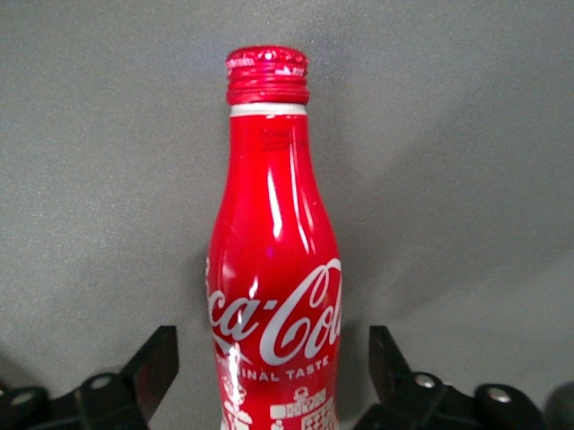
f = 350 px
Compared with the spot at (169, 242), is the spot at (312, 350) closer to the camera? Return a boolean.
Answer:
true
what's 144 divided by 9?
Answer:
144 divided by 9 is 16.
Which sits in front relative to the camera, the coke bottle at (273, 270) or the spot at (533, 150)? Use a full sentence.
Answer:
Measured from the camera, the closer of the coke bottle at (273, 270) and the spot at (533, 150) is the coke bottle at (273, 270).
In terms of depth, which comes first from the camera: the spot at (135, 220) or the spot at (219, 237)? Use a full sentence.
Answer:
Checking the spot at (135, 220) against the spot at (219, 237), the one with less depth is the spot at (219, 237).
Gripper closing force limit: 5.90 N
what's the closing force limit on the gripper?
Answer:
5.90 N
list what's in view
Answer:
Red Coca-Cola bottle, black gripper fingers, grey surface
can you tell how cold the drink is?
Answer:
No, the photo can't show the drink's temperature.
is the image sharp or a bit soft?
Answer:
It's a bit soft and grainy, though the large lettering is still readable.
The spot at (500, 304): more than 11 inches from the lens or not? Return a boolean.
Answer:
false
